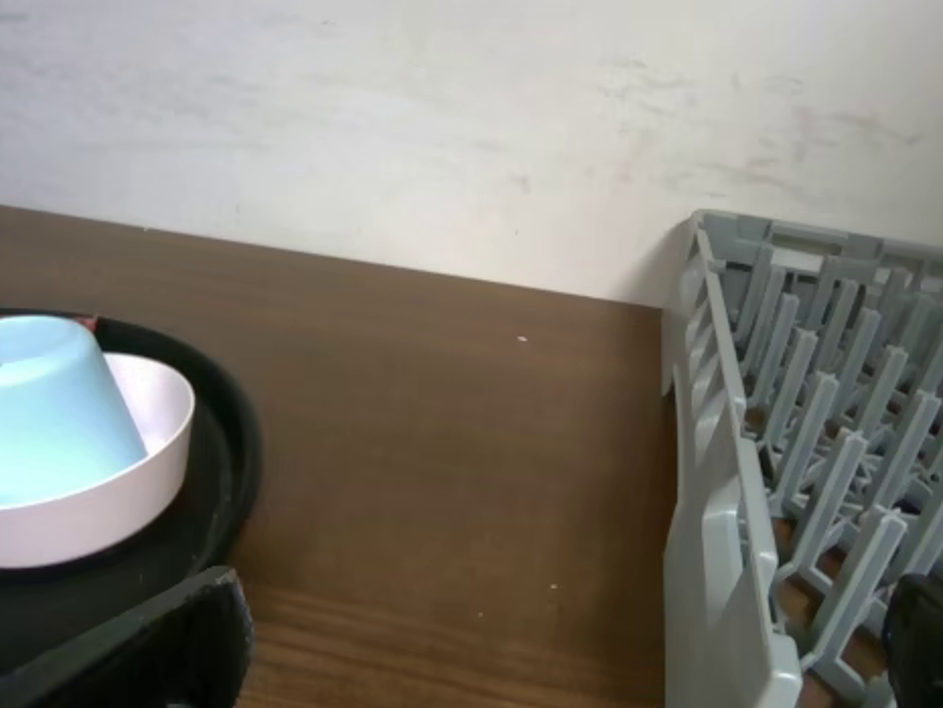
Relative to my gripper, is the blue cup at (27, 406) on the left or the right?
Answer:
Left.
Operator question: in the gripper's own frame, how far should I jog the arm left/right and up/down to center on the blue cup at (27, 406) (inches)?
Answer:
Left 8.2 in, down 1.9 in.
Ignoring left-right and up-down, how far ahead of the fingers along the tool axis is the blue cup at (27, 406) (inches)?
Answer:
5.9 in.
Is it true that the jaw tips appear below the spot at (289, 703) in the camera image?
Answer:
No.
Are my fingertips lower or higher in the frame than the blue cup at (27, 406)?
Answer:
Lower.
